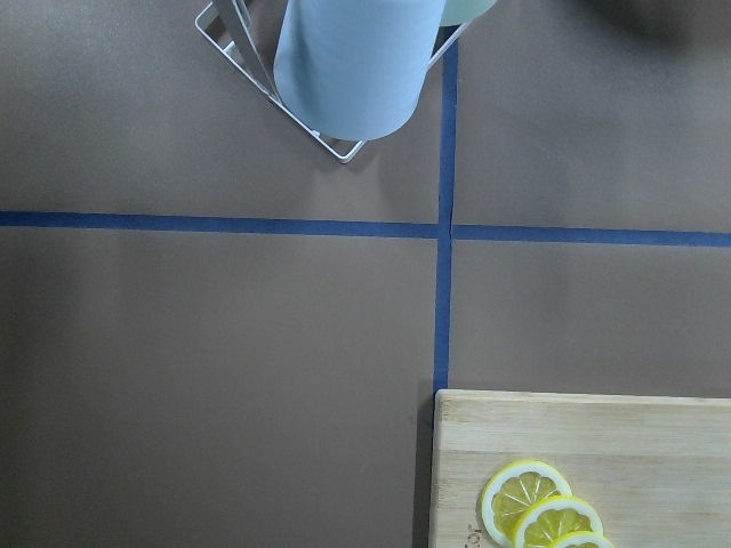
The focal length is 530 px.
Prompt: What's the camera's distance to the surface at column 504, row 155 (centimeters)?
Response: about 35.6 centimetres

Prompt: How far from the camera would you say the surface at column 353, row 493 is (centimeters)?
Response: about 35.6 centimetres

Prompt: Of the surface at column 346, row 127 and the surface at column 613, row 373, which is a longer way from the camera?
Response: the surface at column 613, row 373

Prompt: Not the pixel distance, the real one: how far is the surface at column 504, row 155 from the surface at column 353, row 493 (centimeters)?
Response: about 24.8 centimetres

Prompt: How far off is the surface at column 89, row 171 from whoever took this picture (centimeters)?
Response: about 35.1 centimetres

